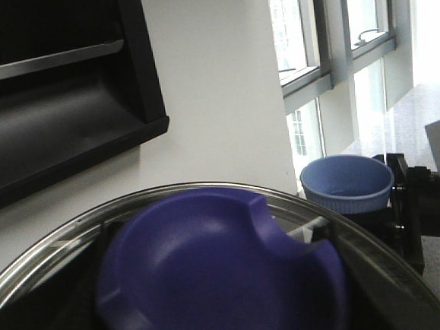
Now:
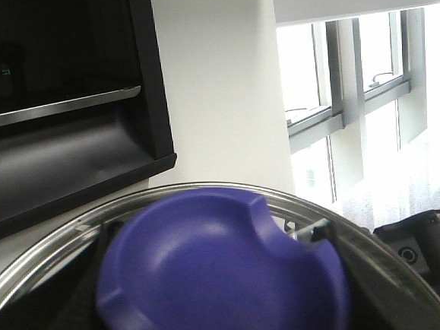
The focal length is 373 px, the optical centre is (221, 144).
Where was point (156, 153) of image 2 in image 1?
[147, 116]
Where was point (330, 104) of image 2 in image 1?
[318, 64]
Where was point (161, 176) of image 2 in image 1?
[154, 142]
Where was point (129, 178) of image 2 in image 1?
[119, 145]
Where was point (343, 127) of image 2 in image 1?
[331, 87]
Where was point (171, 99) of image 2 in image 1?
[158, 57]
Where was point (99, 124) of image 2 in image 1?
[80, 86]
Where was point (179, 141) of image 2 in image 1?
[171, 104]
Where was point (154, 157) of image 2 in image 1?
[145, 120]
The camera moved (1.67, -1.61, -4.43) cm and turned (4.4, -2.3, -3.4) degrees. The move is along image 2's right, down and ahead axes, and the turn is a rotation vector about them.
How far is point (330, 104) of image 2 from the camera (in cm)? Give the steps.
In image 1: (318, 64)
Lens distortion: small
Without the rotation = (318, 64) rotated by (-4.4, 2.3, 3.4) degrees = (337, 99)
Parallax in x = 337 − 330 = 7 px, too small to triangulate
Estimated depth ≈ 182.3 cm
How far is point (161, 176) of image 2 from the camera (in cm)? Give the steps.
In image 1: (154, 142)
Lens distortion: small
Without the rotation = (154, 142) rotated by (-4.4, 2.3, 3.4) degrees = (169, 167)
Parallax in y = 167 − 176 = -9 px, too small to triangulate
Estimated depth ≈ 61.5 cm
